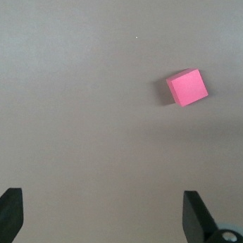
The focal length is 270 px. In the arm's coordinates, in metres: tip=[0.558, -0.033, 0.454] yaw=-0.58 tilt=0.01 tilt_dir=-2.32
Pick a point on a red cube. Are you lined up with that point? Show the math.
Red cube: at (186, 86)
Going straight down, the gripper lands at: (116, 110)
Gap right in the picture ≈ 0.145 m
Gap up in the picture ≈ 0.053 m
Picture right, in the arm's axes = (cos(yaw), sin(yaw)) = (cos(-0.58), sin(-0.58)) = (0.836, -0.548)
Picture up, in the arm's axes = (-sin(yaw), cos(yaw)) = (0.548, 0.836)
Move = gap right · picture right + gap up · picture up = 0.145 · (0.836, -0.548) + 0.053 · (0.548, 0.836) = (0.150, -0.035) m
New position = tip + move = (0.558, -0.033) + (0.150, -0.035) = (0.708, -0.068) m
Length of the move = √(0.150² + (-0.035)²) = 0.154 m
Lined up (within 0.02 m)? 0.154 ≥ 0.02, so no
